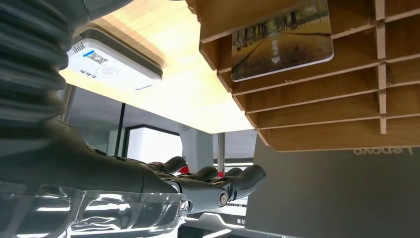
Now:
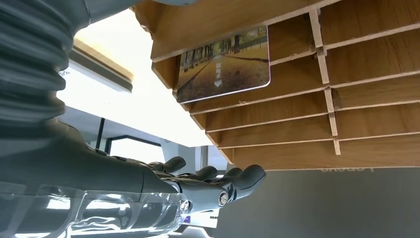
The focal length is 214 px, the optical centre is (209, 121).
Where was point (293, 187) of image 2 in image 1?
[326, 170]
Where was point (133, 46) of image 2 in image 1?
[167, 32]
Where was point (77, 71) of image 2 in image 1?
[113, 58]
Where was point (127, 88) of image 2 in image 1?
[159, 75]
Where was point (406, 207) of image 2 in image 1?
out of view
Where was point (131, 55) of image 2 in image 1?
[164, 40]
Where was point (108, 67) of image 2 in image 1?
[141, 54]
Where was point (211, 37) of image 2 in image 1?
[266, 14]
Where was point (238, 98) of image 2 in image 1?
[284, 77]
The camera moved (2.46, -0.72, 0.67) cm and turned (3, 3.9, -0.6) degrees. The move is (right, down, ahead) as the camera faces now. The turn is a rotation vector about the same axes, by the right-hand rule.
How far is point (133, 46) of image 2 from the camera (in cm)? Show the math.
Match in image 1: (167, 32)
Lens distortion: small
With the camera's turn undone = (167, 32) rotated by (-3, -3.9, 0.6) degrees = (154, 43)
Parallax in x = 154 - 133 = 21 px
Pixels from centre = 154 - 209 = -55 px
Depth = (focal length · move right - pixels from centre · move ahead) / parallax = (214 · 2.46 - (-55) · 0.67) / 21 = (526.44 - (-36.85)) / 21 = 563.29 / 21 = 26.8 cm
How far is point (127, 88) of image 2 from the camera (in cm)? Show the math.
Match in image 1: (159, 75)
Lens distortion: small
With the camera's turn undone = (159, 75) rotated by (-3, -3.9, 0.6) degrees = (144, 85)
Parallax in x = 144 - 127 = 17 px
Pixels from centre = 144 - 209 = -65 px
Depth = (focal length · move right - pixels from centre · move ahead) / parallax = (214 · 2.46 - (-65) · 0.67) / 17 = (526.44 - (-43.55)) / 17 = 569.99 / 17 = 33.5 cm
